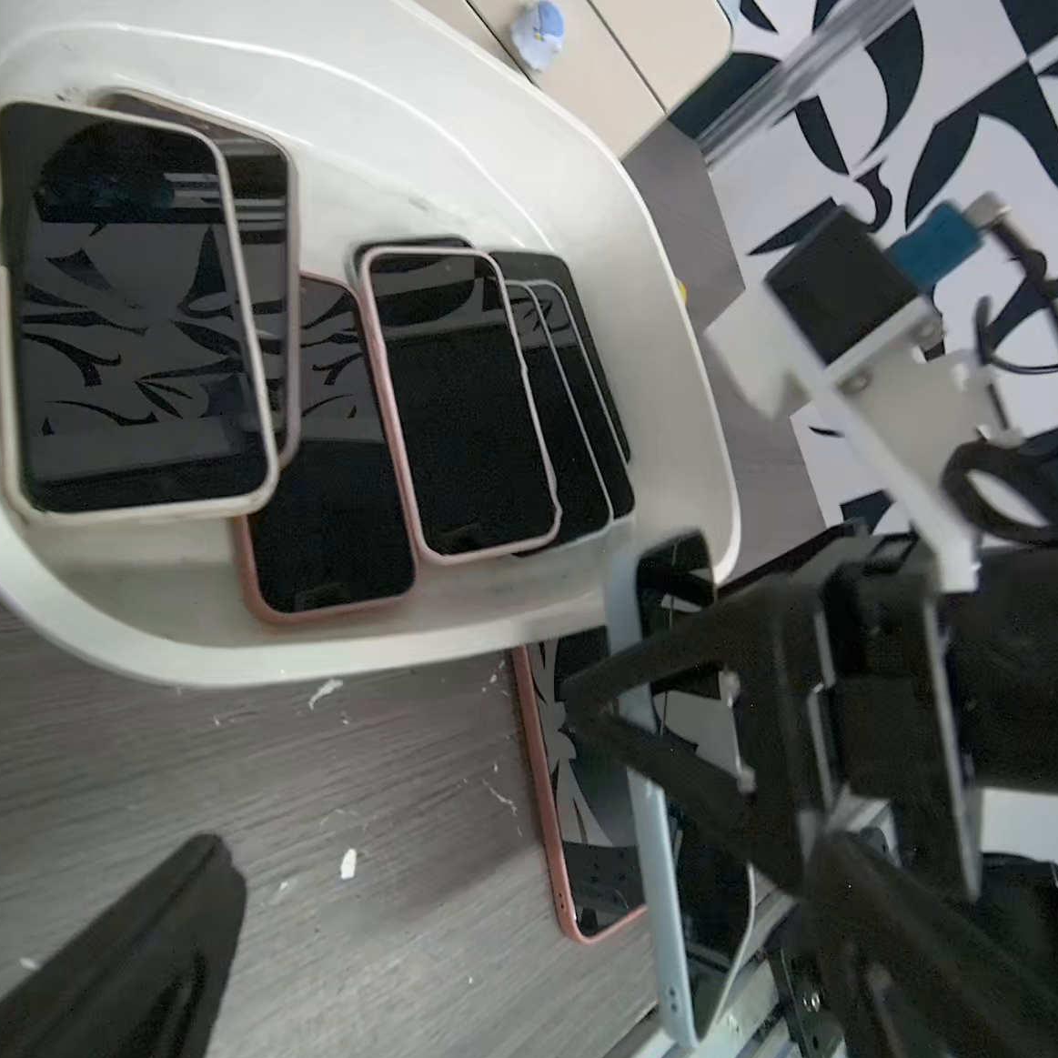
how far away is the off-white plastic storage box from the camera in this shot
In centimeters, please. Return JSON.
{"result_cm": 35.7}

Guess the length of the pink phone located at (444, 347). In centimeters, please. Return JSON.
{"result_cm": 15.5}

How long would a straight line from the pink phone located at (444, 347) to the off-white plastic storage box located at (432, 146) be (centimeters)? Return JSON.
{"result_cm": 13.6}

